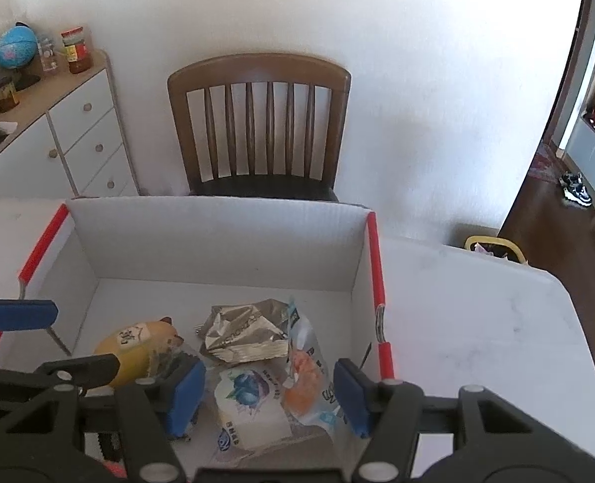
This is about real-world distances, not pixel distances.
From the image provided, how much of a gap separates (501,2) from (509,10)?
0.096 feet

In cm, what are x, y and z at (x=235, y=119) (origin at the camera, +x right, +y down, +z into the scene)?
(-16.0, -32.9, 95.2)

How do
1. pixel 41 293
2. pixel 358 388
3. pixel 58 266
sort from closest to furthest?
pixel 358 388
pixel 41 293
pixel 58 266

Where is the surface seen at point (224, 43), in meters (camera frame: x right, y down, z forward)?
(-0.178, -0.522, 0.859)

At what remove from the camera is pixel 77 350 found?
29.8 centimetres

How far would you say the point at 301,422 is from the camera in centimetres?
22.2

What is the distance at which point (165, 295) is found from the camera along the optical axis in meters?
0.350

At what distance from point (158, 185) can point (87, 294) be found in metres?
0.953

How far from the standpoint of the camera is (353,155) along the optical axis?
3.488 feet

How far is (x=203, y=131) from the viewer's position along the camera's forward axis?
0.949 metres

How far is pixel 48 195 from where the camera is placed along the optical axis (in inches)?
29.02

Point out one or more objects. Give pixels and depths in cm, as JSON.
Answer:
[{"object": "bare desk", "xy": [478, 318], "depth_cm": 35.0}]

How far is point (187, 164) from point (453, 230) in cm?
88.2

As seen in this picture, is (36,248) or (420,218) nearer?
(36,248)

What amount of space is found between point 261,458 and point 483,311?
0.270 m

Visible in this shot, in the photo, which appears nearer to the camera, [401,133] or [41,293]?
[41,293]

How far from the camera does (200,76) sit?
2.682 feet

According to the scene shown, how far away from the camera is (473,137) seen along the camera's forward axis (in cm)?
95.6
